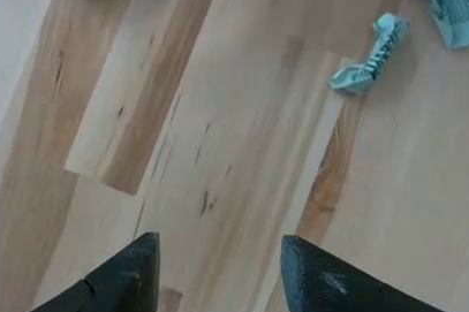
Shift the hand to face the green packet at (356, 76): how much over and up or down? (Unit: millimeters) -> That's 75 millimeters to the right and 45 millimeters up.
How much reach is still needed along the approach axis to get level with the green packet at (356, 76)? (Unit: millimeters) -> 106 millimeters in the pointing direction.
